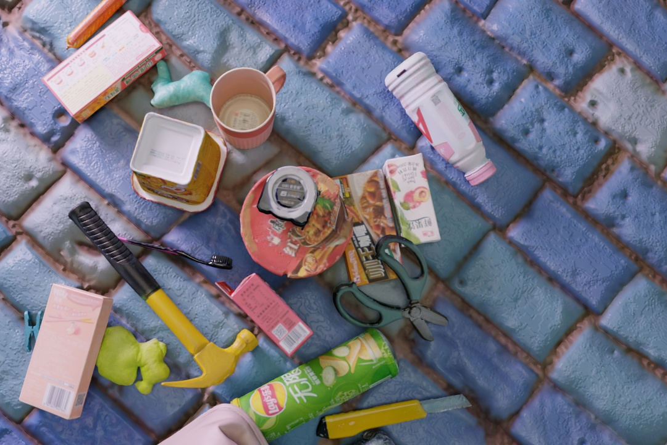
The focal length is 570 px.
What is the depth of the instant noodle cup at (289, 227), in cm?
74.0
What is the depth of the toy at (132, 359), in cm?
75.0
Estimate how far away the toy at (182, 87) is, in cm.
79.1
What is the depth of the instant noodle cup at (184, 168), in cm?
73.3
